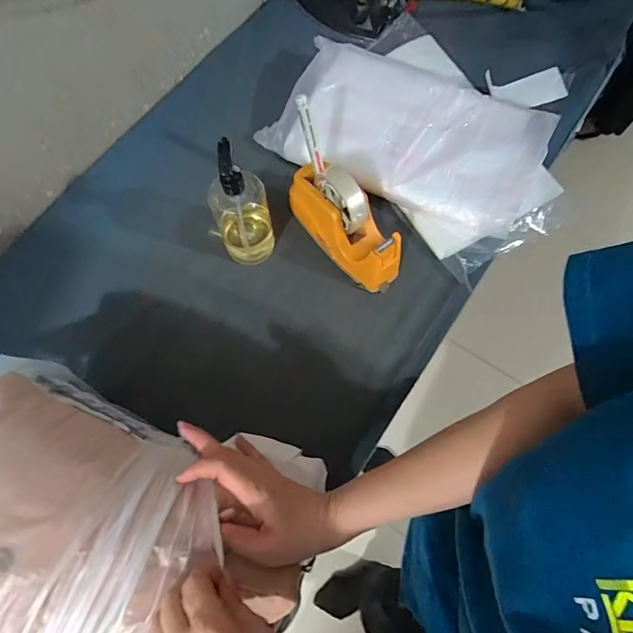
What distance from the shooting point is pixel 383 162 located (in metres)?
0.618

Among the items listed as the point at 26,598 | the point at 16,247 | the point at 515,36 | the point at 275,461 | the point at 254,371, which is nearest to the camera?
the point at 26,598

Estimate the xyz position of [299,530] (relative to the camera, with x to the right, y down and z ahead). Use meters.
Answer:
(-0.015, 0.180, 0.341)

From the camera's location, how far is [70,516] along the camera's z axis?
0.322 metres

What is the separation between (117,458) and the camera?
14.32 inches

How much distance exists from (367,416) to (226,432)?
0.198m

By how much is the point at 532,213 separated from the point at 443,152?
0.158 m

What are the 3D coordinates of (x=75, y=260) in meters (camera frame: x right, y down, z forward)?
(-0.366, -0.085, 0.617)

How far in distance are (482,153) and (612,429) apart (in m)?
0.483

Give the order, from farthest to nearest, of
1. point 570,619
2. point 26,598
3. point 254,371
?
1. point 254,371
2. point 26,598
3. point 570,619

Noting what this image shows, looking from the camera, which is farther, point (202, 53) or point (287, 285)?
point (202, 53)

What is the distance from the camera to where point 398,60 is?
2.185 ft

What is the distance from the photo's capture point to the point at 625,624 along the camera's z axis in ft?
0.600

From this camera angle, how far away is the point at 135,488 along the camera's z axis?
0.346 meters

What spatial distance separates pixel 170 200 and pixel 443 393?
107.7cm

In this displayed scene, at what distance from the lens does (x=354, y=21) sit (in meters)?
0.711

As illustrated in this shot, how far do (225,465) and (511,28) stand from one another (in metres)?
0.820

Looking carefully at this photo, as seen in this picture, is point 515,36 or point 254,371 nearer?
point 254,371

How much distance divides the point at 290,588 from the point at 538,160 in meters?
0.617

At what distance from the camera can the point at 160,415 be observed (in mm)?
558

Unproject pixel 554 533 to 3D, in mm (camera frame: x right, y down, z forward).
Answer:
(126, 115, 215)

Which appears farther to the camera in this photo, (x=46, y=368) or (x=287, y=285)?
(x=287, y=285)

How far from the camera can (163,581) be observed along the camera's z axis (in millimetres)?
320
